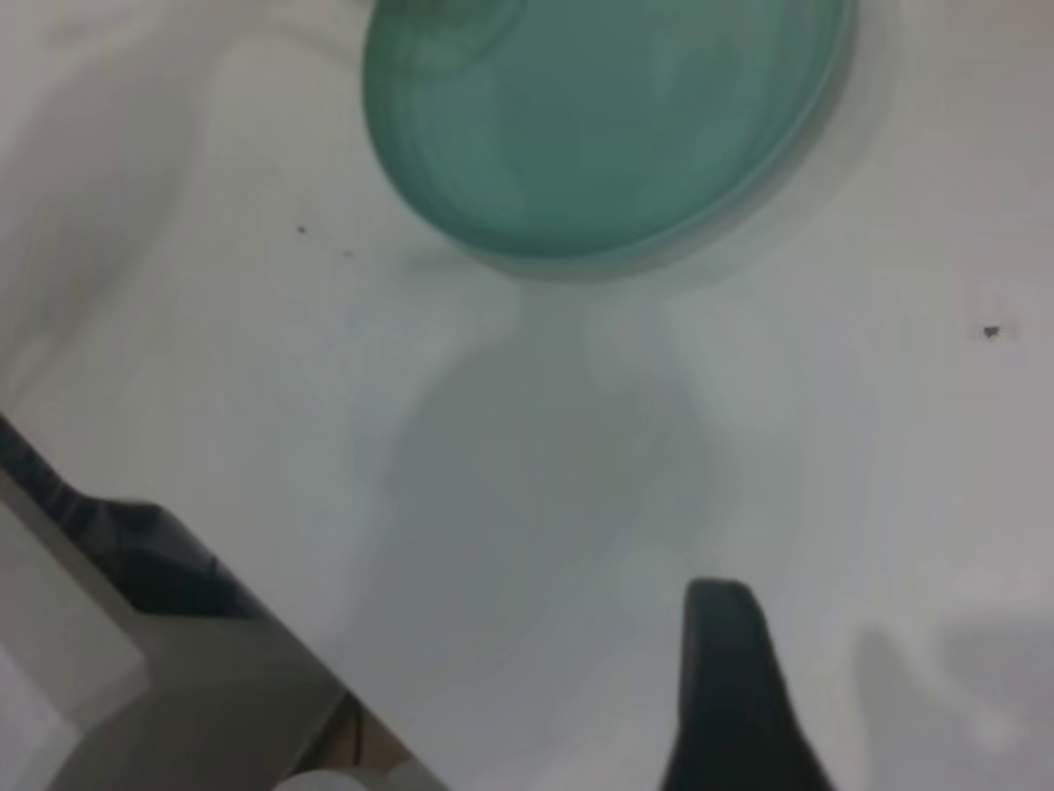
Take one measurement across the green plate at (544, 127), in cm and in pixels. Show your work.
Physical size ≈ 17.3 cm
Opposite edges: (369, 129), (799, 129)
Size in pixels = 799 − 369 = 430 px
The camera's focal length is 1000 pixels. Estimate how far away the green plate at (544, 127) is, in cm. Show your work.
Depth = focal length × physical size / size in pixels = 1000 × 17.3 / 430 = 40.2 cm
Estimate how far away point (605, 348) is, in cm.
38.5
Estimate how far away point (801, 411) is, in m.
0.351
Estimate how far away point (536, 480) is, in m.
0.383
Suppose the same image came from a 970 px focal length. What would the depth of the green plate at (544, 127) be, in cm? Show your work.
Depth = focal length × physical size / size in pixels = 970 × 17.3 / 430 = 39.0 cm
